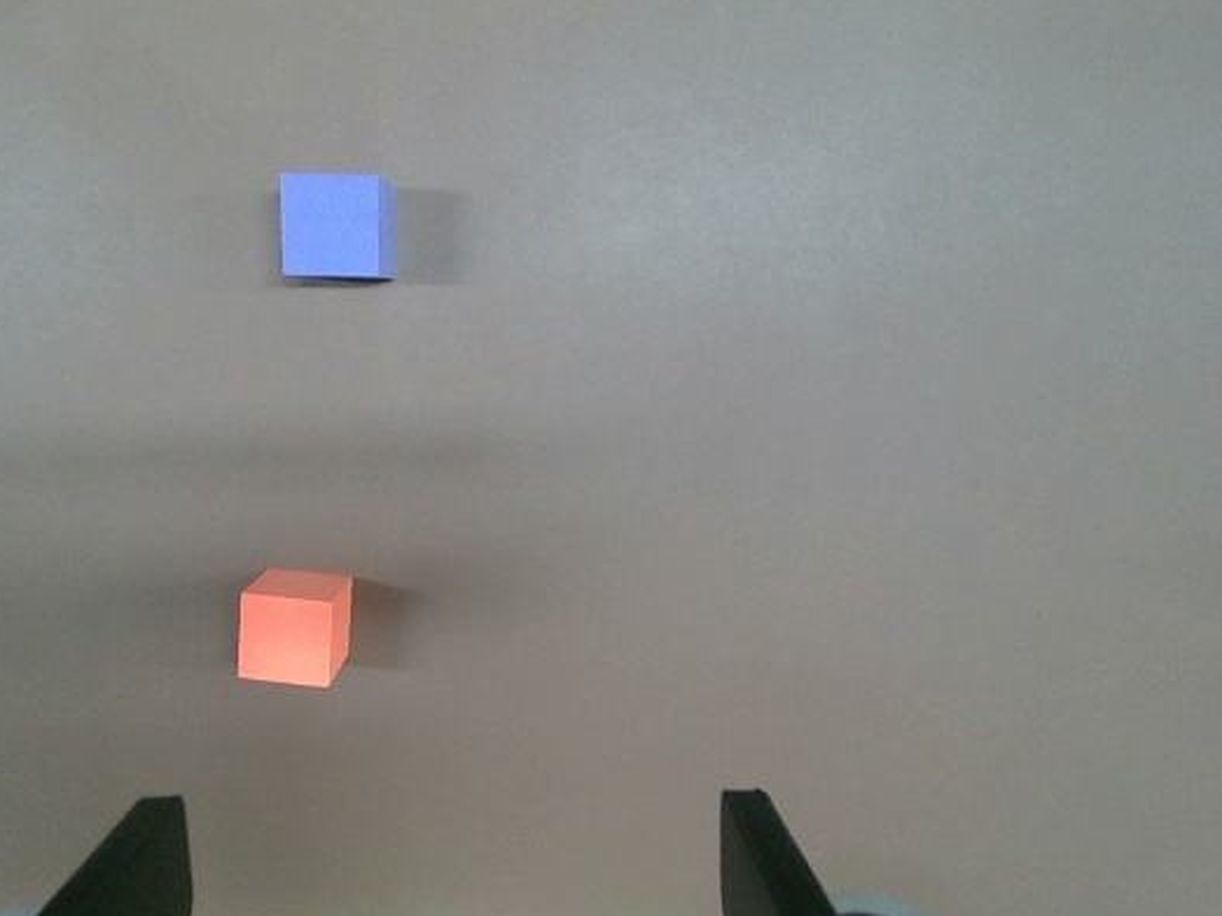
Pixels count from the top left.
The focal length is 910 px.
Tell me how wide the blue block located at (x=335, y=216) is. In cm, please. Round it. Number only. 7
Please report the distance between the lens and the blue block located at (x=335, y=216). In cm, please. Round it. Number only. 54
